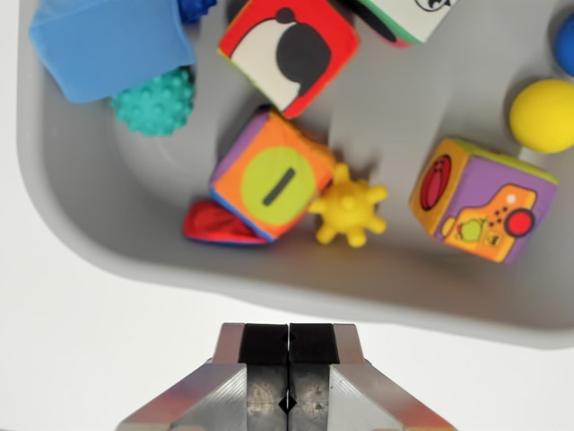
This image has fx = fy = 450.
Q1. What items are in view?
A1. soft picture blocks, textured balls, smooth balls, a gray bin, gripper jaws

Q2. From the camera's point of view, how much farther is the yellow spiky ball at (348, 207) than the blue cube at (113, 43)?
A2. 2.8 inches

Q3. How much further away from here is pixel (428, 288) than the white cube at (407, 17)?
A3. 2.6 inches

Q4. Can you tell if the grey bin at (108, 242) is more than 5.8 inches away from the camera? True or false?
A4. true

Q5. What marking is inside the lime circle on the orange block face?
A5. a short dark bar

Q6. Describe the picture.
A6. A robot gripper points toward a gray bin of colorful soft blocks and balls resting on a white surface.

